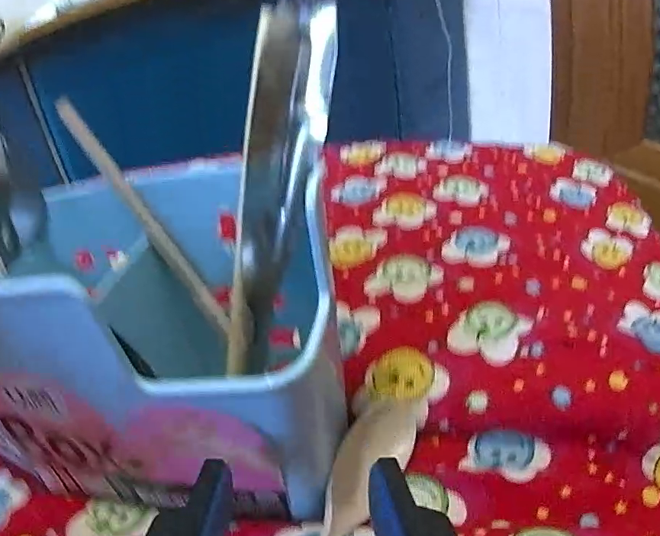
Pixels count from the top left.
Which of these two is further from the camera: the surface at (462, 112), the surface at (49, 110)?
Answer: surface at (462, 112)
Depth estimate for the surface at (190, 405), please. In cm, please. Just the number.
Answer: 11.8
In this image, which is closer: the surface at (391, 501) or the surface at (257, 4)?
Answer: surface at (391, 501)
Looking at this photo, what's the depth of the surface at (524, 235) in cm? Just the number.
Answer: 27.2
